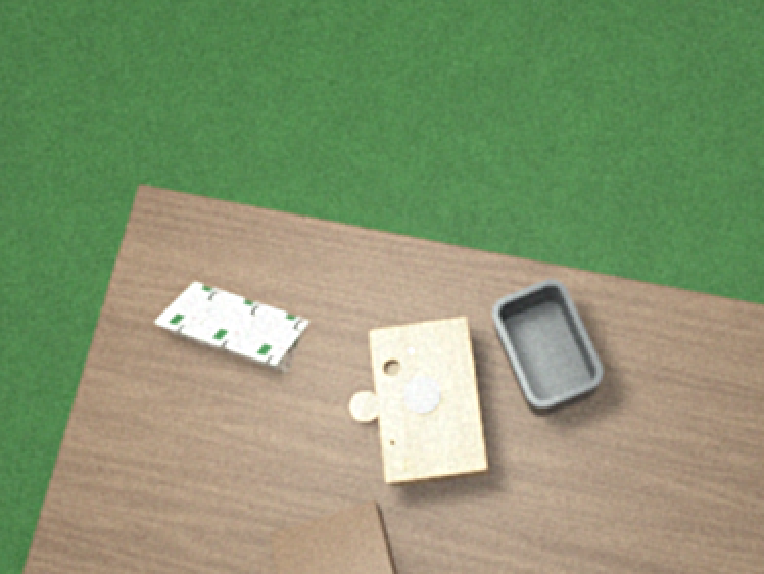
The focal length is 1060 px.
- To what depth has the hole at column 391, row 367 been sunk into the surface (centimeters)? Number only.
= 3.0
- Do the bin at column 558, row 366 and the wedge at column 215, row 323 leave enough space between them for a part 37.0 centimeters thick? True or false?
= false
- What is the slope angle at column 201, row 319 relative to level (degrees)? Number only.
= 44
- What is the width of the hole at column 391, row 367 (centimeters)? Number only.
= 2.0
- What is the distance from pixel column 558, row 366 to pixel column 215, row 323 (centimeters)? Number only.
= 38.4
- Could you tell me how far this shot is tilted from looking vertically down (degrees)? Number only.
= 16
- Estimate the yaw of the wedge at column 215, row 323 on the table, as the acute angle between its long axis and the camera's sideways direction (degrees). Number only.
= 20
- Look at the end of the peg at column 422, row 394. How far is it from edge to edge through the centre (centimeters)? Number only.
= 3.8
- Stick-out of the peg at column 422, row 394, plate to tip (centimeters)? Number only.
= 1.2
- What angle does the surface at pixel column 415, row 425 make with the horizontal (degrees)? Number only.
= 1
